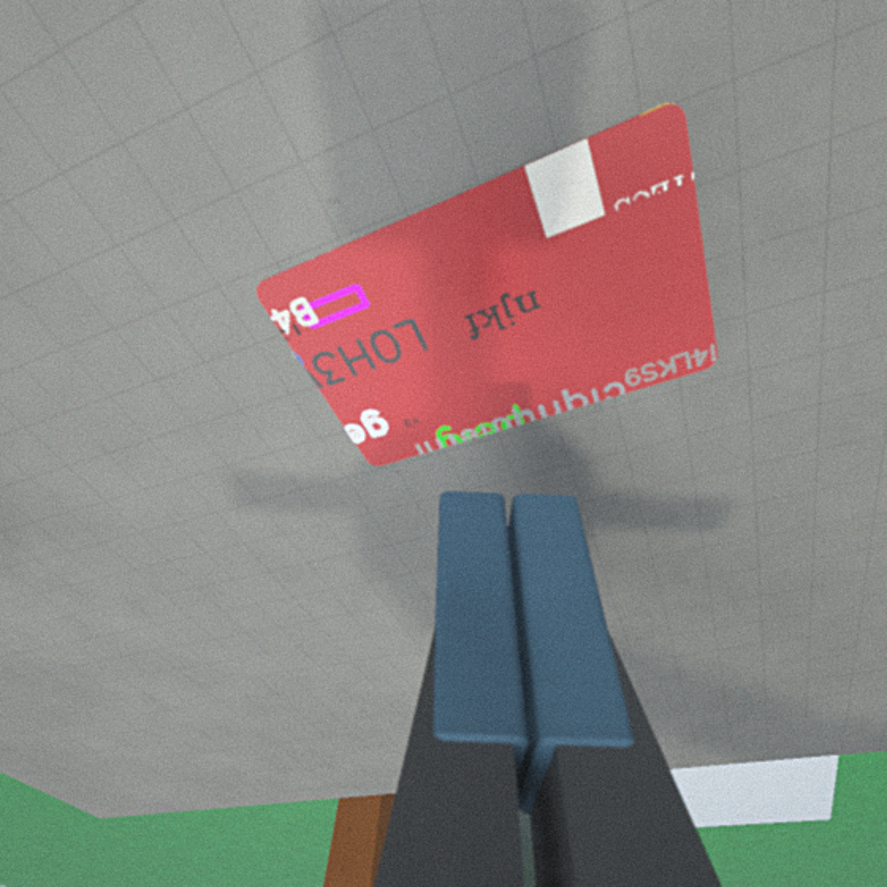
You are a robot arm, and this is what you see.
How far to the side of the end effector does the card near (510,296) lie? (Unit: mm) 4 mm to the right
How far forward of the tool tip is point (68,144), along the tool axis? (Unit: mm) 52 mm
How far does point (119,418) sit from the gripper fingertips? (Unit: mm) 108 mm
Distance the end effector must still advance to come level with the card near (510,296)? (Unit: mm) 49 mm
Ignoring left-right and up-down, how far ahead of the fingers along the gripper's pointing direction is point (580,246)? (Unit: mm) 48 mm
